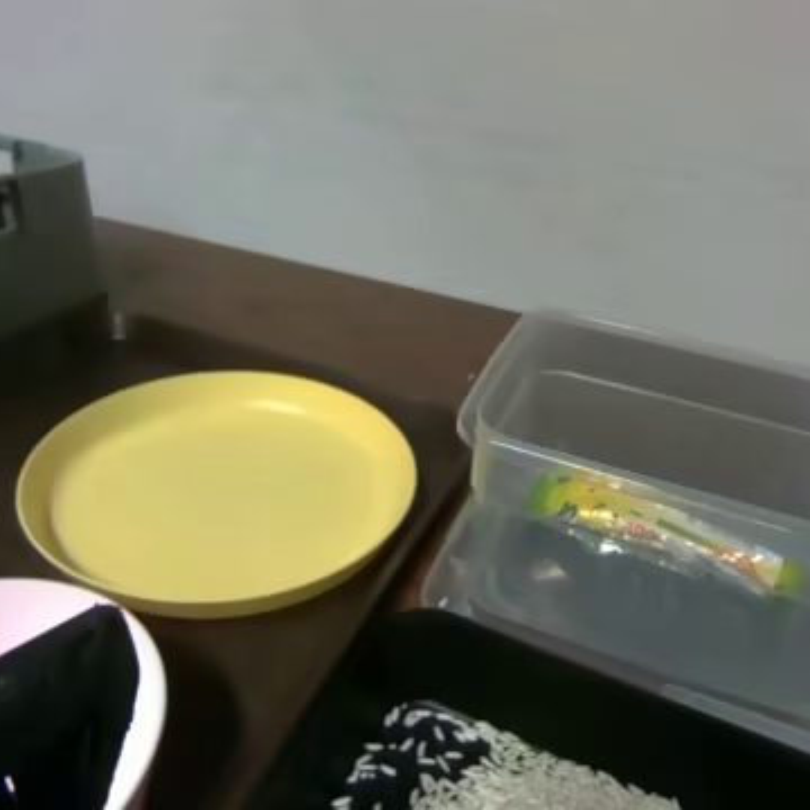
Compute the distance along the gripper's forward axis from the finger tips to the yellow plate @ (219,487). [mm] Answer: Around 250 millimeters forward.
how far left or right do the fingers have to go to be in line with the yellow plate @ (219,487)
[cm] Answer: I'd say 13.5 centimeters to the left.
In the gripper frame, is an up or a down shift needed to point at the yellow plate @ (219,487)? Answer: Shift down.
